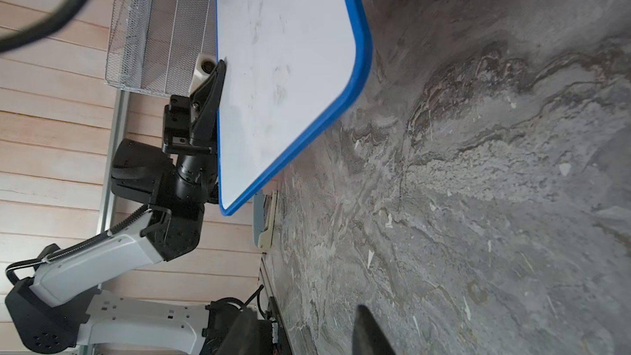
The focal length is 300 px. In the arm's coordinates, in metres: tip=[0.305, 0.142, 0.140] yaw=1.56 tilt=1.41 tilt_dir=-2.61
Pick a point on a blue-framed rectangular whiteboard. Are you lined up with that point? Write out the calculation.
Blue-framed rectangular whiteboard: pixel (285, 30)
Where the gripper would land if lowered vertically: (598, 333)
Offset right in the image ≈ -0.011 m
Offset up in the image ≈ 0.141 m
Image right, in the arm's axes = (cos(yaw), sin(yaw)) = (cos(1.56), sin(1.56)) = (0.011, 1.000)
Image up, in the arm's axes = (-sin(yaw), cos(yaw)) = (-1.000, 0.011)
Move = offset right × image right + offset up × image up = -0.011 × (0.011, 1.000) + 0.141 × (-1.000, 0.011) = (-0.141, -0.009) m
New position = tip + move = (0.305, 0.142) + (-0.141, -0.009) = (0.164, 0.133) m
Length of the move = √((-0.141)² + (-0.009)²) = 0.141 m
Lined up (within 0.02 m)? 0.141 ≥ 0.02, so no
